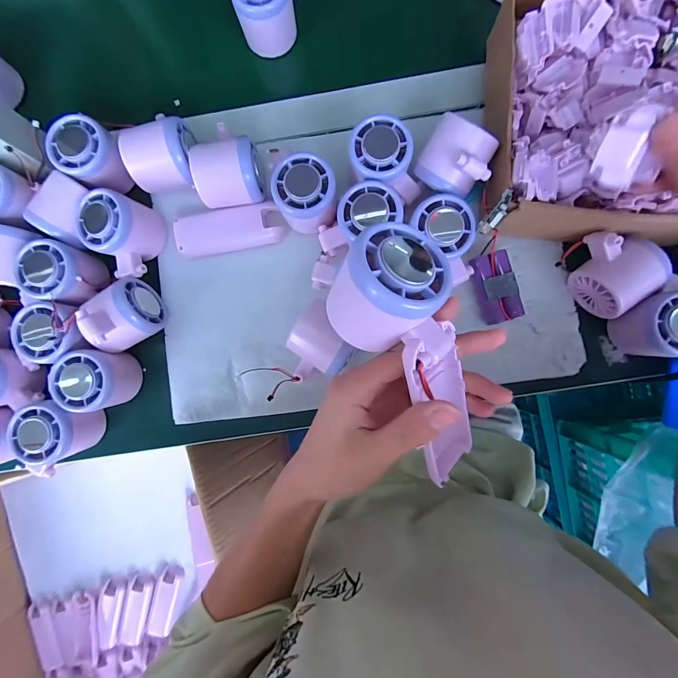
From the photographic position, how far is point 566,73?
0.294 meters

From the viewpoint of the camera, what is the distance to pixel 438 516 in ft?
1.120

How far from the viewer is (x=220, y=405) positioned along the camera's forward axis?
35.3cm

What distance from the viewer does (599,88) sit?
28.9 centimetres

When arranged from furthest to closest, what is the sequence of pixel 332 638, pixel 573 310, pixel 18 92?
pixel 18 92
pixel 573 310
pixel 332 638

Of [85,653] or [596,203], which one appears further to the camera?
[85,653]

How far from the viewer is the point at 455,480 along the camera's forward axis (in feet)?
1.380

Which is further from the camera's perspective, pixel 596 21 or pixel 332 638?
pixel 596 21

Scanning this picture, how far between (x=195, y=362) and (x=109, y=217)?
149 mm

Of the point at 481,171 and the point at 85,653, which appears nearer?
the point at 481,171

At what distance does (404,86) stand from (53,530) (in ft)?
2.803

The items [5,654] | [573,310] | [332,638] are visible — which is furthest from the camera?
[5,654]

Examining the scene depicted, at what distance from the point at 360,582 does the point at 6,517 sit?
68.0 cm

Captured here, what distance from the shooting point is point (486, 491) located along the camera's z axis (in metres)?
0.400

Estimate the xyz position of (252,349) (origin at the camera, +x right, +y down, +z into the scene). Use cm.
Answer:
(-8.7, 1.1, 35.2)

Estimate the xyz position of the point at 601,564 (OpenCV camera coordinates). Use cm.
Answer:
(24.7, 21.2, 32.8)

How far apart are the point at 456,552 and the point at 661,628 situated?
12.1cm

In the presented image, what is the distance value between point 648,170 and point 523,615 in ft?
0.877

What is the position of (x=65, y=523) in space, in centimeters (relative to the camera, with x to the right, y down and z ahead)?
(-47.6, 32.2, 60.6)

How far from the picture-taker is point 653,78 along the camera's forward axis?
0.958ft

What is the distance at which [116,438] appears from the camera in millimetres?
375

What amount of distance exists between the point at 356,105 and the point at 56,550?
0.826 metres

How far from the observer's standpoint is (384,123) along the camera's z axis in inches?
11.74
